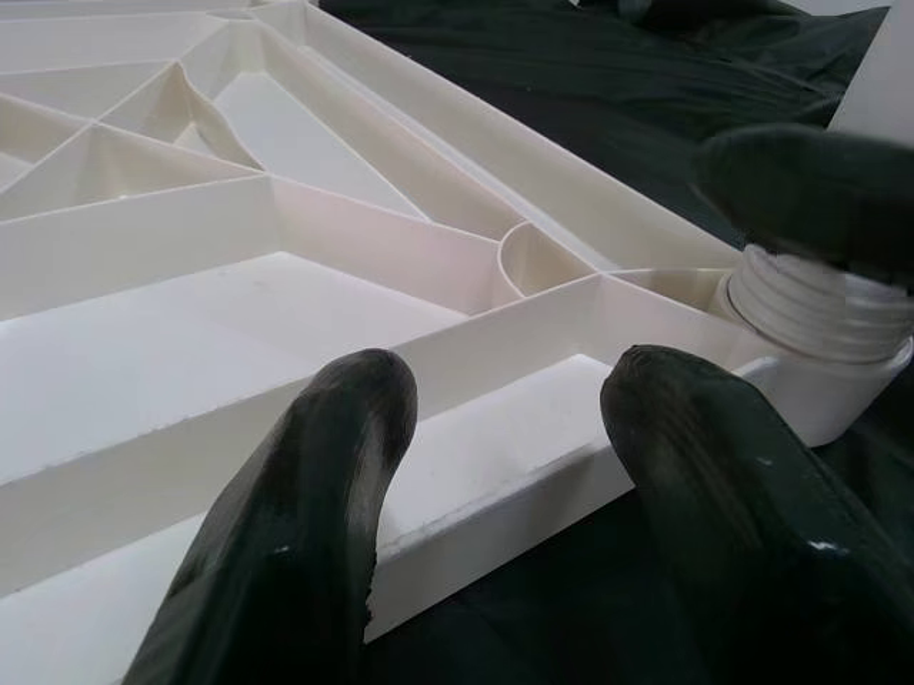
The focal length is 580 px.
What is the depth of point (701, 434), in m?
0.071
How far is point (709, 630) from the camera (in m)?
0.069
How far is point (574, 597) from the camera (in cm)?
12.2
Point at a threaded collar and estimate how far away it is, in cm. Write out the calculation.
Position in the image: (816, 307)
Endpoints: (802, 355), (830, 267)
Size in the image = √((830 - 802)² + (355 - 267)²) = 92 px
True size ≈ 2.1 cm
Depth = focal length · true size / size in the image = 580 · 2.1 / 92 = 13.2 cm
